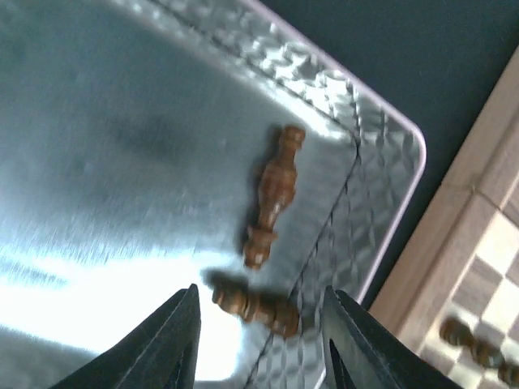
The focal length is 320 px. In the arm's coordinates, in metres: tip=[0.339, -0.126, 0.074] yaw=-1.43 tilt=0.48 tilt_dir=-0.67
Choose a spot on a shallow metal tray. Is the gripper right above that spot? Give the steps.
Shallow metal tray: at (143, 109)
Going straight down, the gripper lands at: (218, 251)
Offset right in the picture ≈ -0.031 m
Offset up in the picture ≈ 0.065 m
Picture right, in the arm's axes = (cos(yaw), sin(yaw)) = (cos(-1.43), sin(-1.43)) = (0.140, -0.990)
Picture up, in the arm's axes = (-sin(yaw), cos(yaw)) = (0.990, 0.140)
Move = offset right · picture right + offset up · picture up = -0.031 · (0.140, -0.990) + 0.065 · (0.990, 0.140) = (0.060, 0.040) m
New position = tip + move = (0.339, -0.126) + (0.060, 0.040) = (0.399, -0.086) m
Distance to move = √(0.060² + 0.040²) = 0.072 m
Lined up (within 0.02 m)? 0.072 ≥ 0.02, so no
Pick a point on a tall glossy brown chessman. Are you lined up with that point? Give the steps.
Tall glossy brown chessman: at (276, 192)
Going straight down, the gripper lands at: (218, 251)
Offset right in the picture ≈ 0.022 m
Offset up in the picture ≈ 0.029 m
Picture right, in the arm's axes = (cos(yaw), sin(yaw)) = (cos(-1.43), sin(-1.43)) = (0.140, -0.990)
Picture up, in the arm's axes = (-sin(yaw), cos(yaw)) = (0.990, 0.140)
Move = offset right · picture right + offset up · picture up = 0.022 · (0.140, -0.990) + 0.029 · (0.990, 0.140) = (0.032, -0.018) m
New position = tip + move = (0.339, -0.126) + (0.032, -0.018) = (0.371, -0.144) m
Distance to move = √(0.032² + (-0.018)²) = 0.037 m
Lined up (within 0.02 m)? 0.037 ≥ 0.02, so no
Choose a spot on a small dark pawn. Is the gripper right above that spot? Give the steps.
Small dark pawn: at (455, 331)
Going straight down, the gripper lands at: (218, 251)
Offset right in the picture ≈ 0.125 m
Offset up in the picture ≈ -0.051 m
Picture right, in the arm's axes = (cos(yaw), sin(yaw)) = (cos(-1.43), sin(-1.43)) = (0.140, -0.990)
Picture up, in the arm's axes = (-sin(yaw), cos(yaw)) = (0.990, 0.140)
Move = offset right · picture right + offset up · picture up = 0.125 · (0.140, -0.990) + (-0.051) · (0.990, 0.140) = (-0.033, -0.131) m
New position = tip + move = (0.339, -0.126) + (-0.033, -0.131) = (0.306, -0.257) m
Distance to move = √((-0.033)² + (-0.131)²) = 0.135 m
Lined up (within 0.02 m)? 0.135 ≥ 0.02, so no
